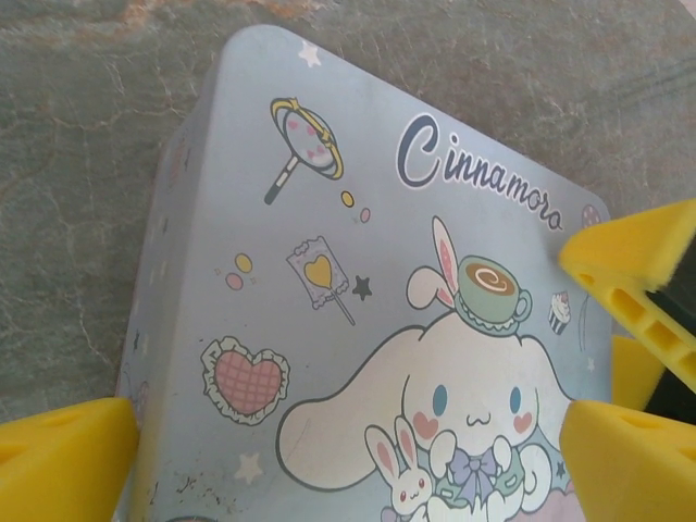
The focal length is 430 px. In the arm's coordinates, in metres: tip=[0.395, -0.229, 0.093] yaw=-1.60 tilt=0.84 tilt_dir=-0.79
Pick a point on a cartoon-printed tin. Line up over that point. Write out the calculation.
Cartoon-printed tin: at (363, 342)
Going straight down, the gripper lands at: (337, 416)
Gap right in the image ≈ 0.008 m
Gap up in the image ≈ 0.016 m
Image right, in the arm's axes = (cos(yaw), sin(yaw)) = (cos(-1.60), sin(-1.60)) = (-0.029, -1.000)
Image up, in the arm's axes = (-sin(yaw), cos(yaw)) = (1.000, -0.029)
Move = gap right × image right + gap up × image up = 0.008 × (-0.029, -1.000) + 0.016 × (1.000, -0.029) = (0.016, -0.008) m
New position = tip + move = (0.395, -0.229) + (0.016, -0.008) = (0.411, -0.237) m
Length of the move = √(0.016² + (-0.008)²) = 0.018 m
Lined up to begin with (within 0.02 m)? 0.018 < 0.02, so yes
